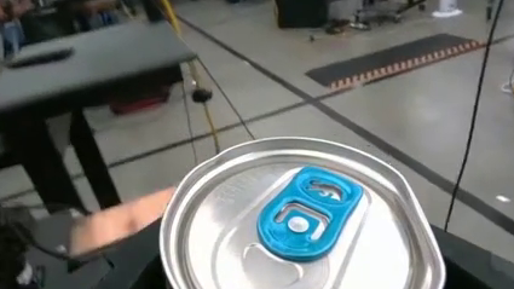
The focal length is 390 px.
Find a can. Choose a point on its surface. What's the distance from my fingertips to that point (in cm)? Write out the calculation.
Where the fingertips would meet: pixel (289, 218), depth ≈ 10.9 cm
Can: pixel (304, 264), depth ≈ 9.1 cm
Ahead = object depth − fingertip depth = 9.1 − 10.9 = -1.8 cm
Right of the fingertips ≈ 0.2 cm
Down from the fingertips ≈ 0.8 cm
Distance = √(ahead² + right² + down²) = √((-1.8)² + 0.2² + 0.8²) = 2.0 cm
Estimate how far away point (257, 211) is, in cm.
10.0
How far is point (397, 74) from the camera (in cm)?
302.5
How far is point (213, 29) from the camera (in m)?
5.175
